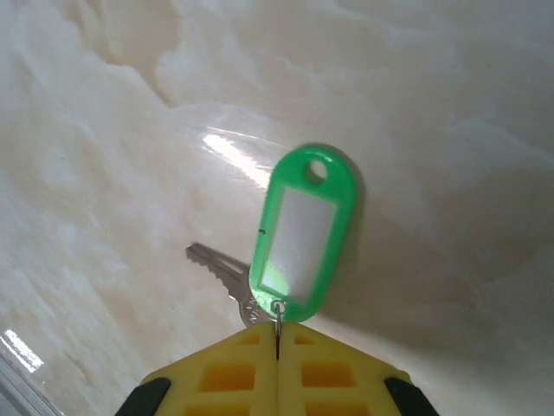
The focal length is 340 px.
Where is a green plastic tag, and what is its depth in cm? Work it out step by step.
Pixel: (306, 214)
Endpoints: (259, 223), (341, 243)
Apparent size = √((341 − 259)² + (243 − 223)²) = 84 px
Real size ≈ 2.3 cm
Depth = focal length × real size / apparent size = 340 × 2.3 / 84 = 9.3 cm
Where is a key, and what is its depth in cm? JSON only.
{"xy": [228, 269], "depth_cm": 11.2}
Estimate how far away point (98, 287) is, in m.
0.155
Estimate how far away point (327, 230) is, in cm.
8.8
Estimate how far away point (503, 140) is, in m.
0.064
